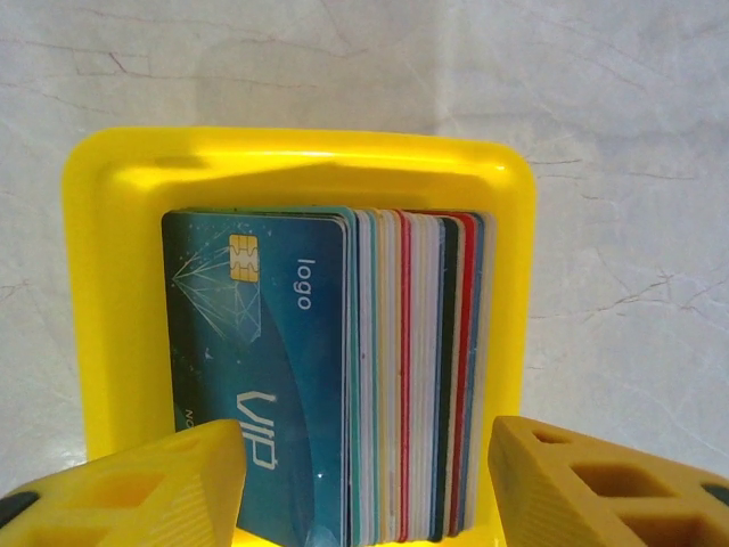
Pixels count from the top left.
Q: When adding a border on one side to centre the yellow tray located at (109, 252), which side gets the border, right or left?
A: left
Q: Would the centre of the photo get closer to the yellow tray located at (109, 252) if the yellow tray located at (109, 252) were nudged slightly rightward?
A: yes
